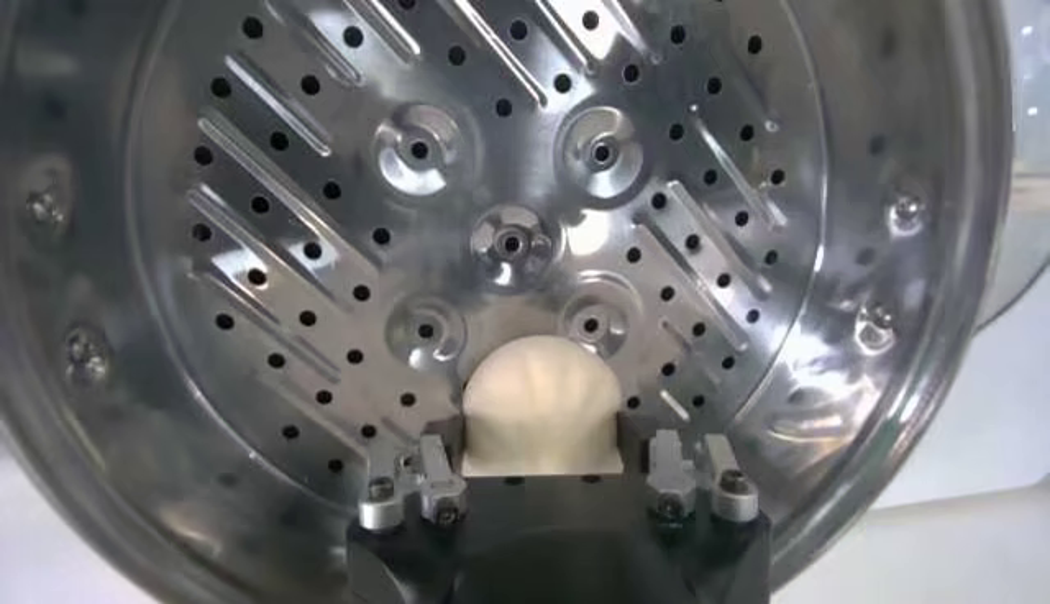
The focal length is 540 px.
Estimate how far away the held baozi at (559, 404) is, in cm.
23.7
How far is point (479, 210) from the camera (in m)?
0.221
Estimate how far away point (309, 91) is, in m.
0.199
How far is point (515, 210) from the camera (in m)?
0.223
